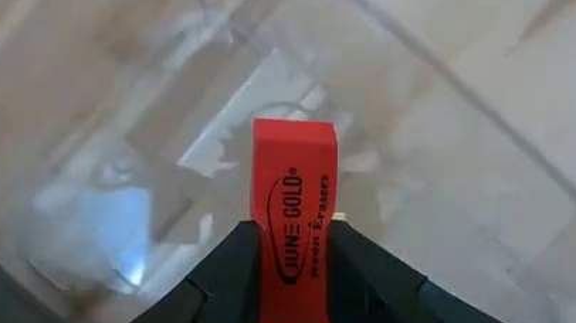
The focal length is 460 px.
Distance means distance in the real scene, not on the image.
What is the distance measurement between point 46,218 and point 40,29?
0.09m

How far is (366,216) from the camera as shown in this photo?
215 millimetres

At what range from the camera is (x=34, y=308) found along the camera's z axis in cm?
20.4

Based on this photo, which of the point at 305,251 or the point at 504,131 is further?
the point at 504,131

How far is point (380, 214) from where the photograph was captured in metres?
0.21

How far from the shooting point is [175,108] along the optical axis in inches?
8.18

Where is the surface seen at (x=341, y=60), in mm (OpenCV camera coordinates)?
(24, -46, 212)

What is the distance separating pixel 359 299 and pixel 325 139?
0.116 feet

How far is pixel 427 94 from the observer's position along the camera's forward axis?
8.47 inches

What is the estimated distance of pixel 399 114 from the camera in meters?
0.21

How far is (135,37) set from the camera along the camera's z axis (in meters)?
0.21

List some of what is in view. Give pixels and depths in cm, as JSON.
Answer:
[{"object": "red eraser", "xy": [291, 225], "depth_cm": 9.7}]

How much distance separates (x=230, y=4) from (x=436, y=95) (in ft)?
0.34

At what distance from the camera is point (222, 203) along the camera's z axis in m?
0.21

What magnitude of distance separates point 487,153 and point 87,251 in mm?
191

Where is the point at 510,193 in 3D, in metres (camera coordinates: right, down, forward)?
(0.102, 0.015, 0.219)

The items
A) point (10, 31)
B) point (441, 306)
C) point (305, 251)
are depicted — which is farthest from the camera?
point (10, 31)

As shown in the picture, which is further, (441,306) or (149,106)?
(149,106)
